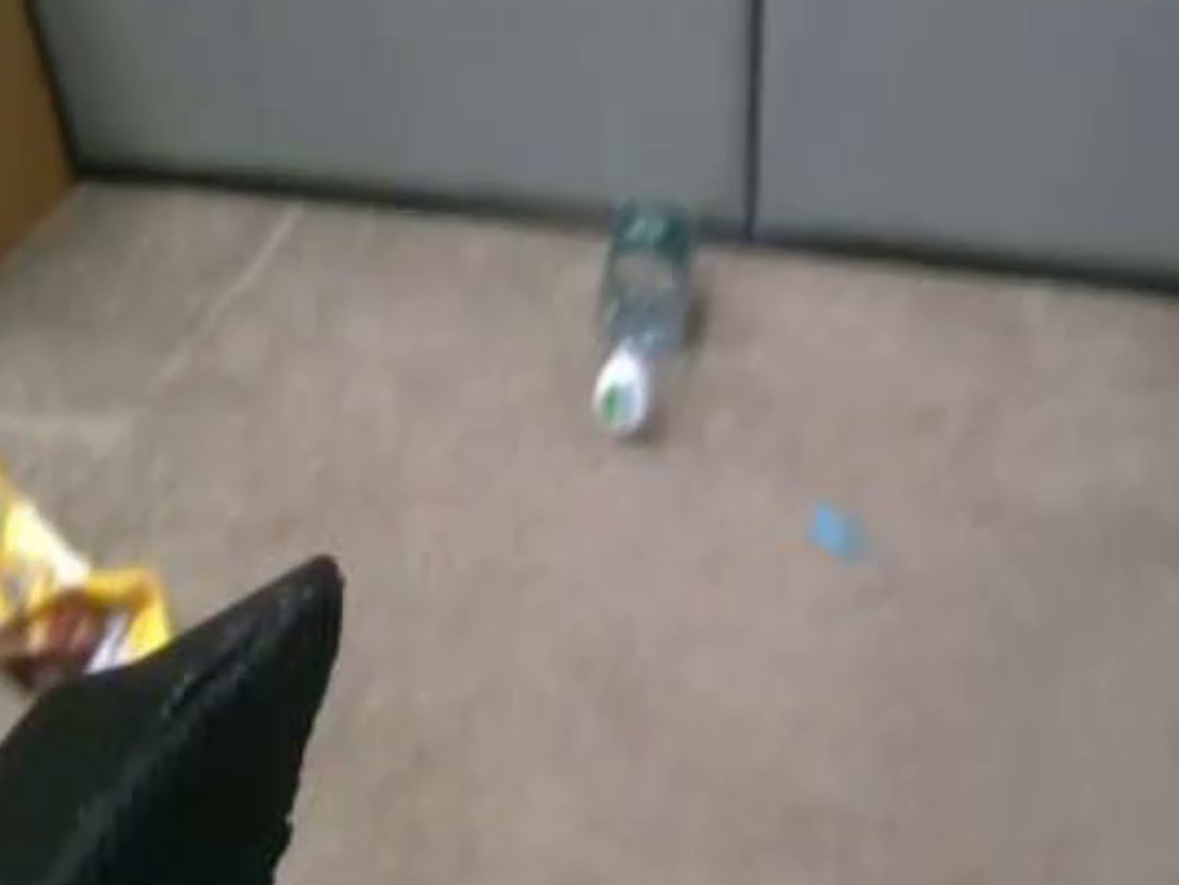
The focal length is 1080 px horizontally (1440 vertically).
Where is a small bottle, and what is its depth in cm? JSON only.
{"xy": [644, 319], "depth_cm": 73.8}
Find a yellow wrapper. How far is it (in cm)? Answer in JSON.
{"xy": [12, 569], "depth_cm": 57.1}
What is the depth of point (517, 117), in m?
0.845
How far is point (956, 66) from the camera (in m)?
0.775
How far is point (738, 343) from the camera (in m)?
0.754
